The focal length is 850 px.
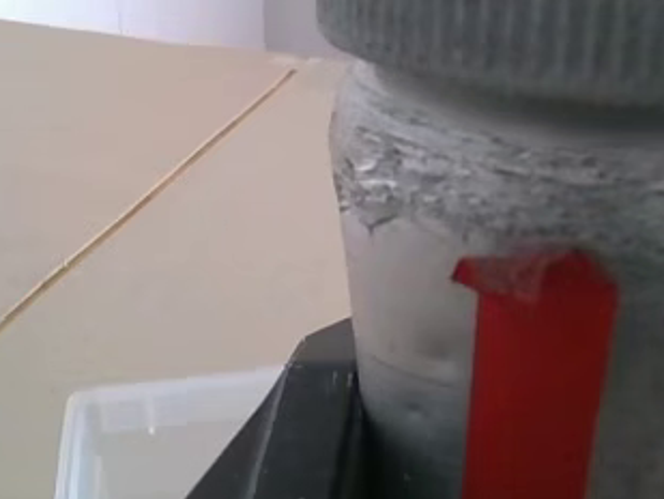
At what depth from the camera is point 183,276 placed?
42.0 cm

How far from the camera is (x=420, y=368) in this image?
6.5cm

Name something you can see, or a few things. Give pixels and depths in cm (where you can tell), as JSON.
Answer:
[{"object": "lid", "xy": [613, 3]}, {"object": "jar", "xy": [581, 416], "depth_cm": 5.8}]

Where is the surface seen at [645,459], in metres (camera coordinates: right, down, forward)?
(0.023, 0.016, 0.060)

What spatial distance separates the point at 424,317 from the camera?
63 millimetres

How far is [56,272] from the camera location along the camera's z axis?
0.423m

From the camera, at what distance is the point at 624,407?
5.8cm

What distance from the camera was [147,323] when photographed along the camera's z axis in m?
0.383

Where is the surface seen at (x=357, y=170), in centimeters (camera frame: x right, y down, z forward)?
(0.2, -0.6, 6.5)

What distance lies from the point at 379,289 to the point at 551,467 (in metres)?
0.019

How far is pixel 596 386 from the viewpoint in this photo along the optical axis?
5.7 cm

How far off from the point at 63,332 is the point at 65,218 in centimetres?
11.3

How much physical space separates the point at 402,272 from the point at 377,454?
1.9 cm

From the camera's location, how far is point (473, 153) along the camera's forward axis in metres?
0.058
